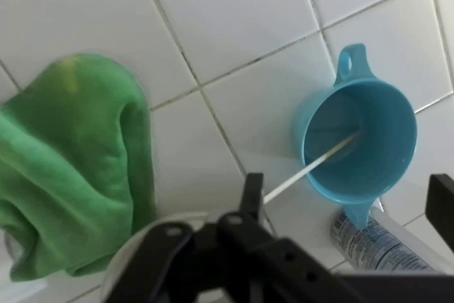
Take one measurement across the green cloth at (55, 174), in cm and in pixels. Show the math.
Real size ≈ 14.7 cm
Endpoints: (49, 66), (62, 269)
Size in the image = sqrt((62 - 49)^2 + (269 - 66)^2) = 203 px
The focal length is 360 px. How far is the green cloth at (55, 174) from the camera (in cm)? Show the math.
Depth = focal length * real size / size in the image = 360 * 14.7 / 203 = 26.1 cm
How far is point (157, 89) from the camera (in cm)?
28.0
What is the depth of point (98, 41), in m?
0.260
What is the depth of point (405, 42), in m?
0.331
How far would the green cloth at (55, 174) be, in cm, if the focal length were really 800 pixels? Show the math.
Depth = focal length * real size / size in the image = 800 * 14.7 / 203 = 57.9 cm
